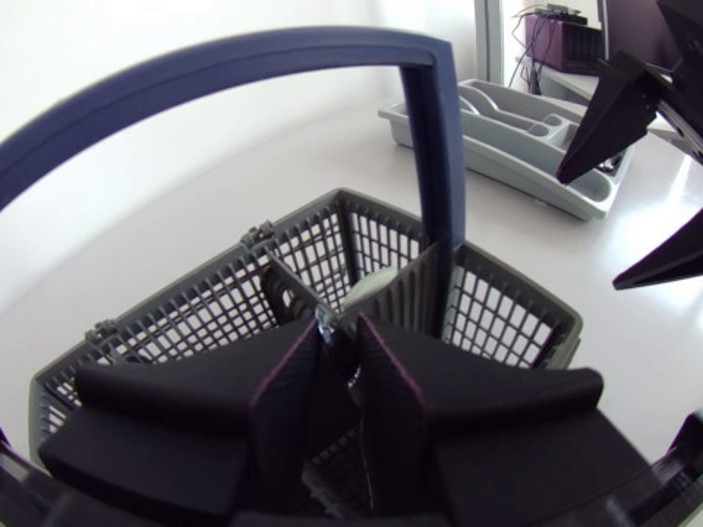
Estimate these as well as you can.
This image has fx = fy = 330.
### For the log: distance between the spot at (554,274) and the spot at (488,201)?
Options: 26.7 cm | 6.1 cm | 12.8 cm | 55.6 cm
12.8 cm

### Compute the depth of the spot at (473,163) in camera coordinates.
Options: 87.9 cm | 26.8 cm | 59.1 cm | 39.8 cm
39.8 cm

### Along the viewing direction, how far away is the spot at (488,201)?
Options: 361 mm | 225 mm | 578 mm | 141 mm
361 mm

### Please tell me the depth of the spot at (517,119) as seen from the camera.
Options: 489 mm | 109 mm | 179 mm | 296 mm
489 mm

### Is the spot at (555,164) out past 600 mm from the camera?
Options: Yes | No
No

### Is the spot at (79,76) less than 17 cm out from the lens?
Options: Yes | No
No

